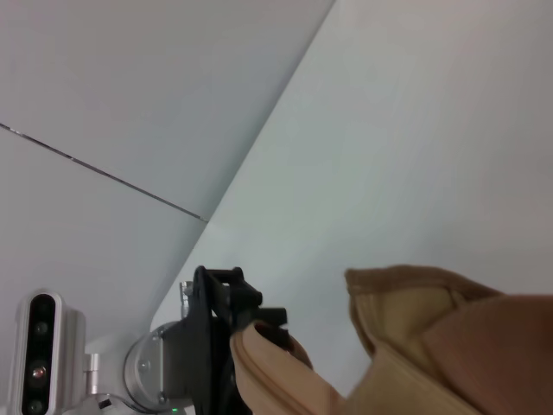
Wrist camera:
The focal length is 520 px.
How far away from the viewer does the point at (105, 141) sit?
Depth: 70.8 cm.
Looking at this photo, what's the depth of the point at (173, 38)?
70.6 cm from the camera.
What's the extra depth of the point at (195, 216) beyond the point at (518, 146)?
About 36.2 cm further away.
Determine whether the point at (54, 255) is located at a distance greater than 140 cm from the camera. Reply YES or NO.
NO
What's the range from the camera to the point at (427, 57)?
The depth is 58.6 cm.
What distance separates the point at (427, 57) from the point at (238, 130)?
roughly 31.6 cm
